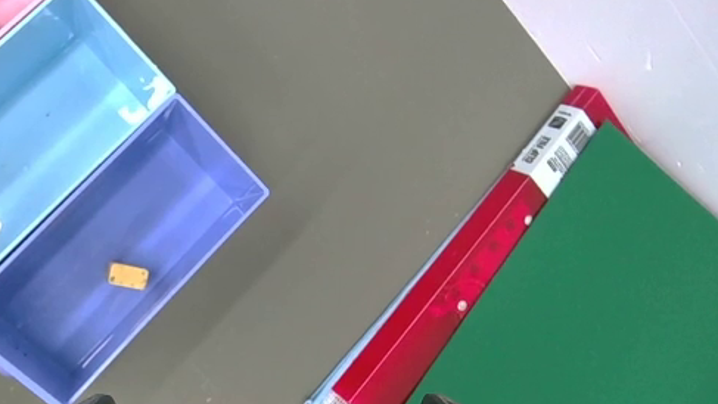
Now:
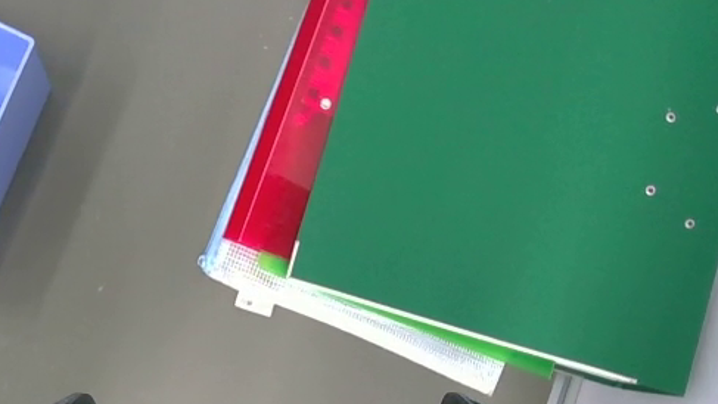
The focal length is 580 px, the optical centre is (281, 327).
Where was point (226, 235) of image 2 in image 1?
[335, 388]
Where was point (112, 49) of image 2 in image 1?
[302, 187]
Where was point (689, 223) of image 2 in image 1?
out of view
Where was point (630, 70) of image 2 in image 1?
[706, 372]
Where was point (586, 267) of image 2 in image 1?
out of view
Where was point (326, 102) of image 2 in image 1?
[463, 304]
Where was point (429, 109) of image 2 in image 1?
[543, 344]
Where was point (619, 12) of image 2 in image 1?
[713, 321]
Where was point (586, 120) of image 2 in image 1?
[659, 400]
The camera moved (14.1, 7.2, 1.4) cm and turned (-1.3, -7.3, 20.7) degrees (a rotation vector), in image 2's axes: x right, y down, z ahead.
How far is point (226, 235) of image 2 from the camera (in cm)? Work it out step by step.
Same point in image 1: (335, 388)
Lens distortion: small
Corrected for the turn = (335, 388) rotated by (1.3, 7.3, -20.7) degrees = (425, 339)
Shift in x = 425 - 226 = 199 px
Pixels from centre = 425 - 281 = 144 px
Depth = (focal length * move right - pixels from centre * move ahead) / shift = (580 * 14.1 - 144 * 1.4) / 199 = (8178 - 201.6) / 199 = 7976.4 / 199 = 40.1 cm
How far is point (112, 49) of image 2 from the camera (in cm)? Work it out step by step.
Same point in image 1: (302, 187)
Lens distortion: small
Corrected for the turn = (302, 187) rotated by (1.3, 7.3, -20.7) degrees = (321, 161)
Shift in x = 321 - 112 = 209 px
Pixels from centre = 321 - 281 = 40 px
Depth = (focal length * move right - pixels from centre * move ahead) / shift = (580 * 14.1 - 40 * 1.4) / 209 = (8178 - 56) / 209 = 8122 / 209 = 38.9 cm
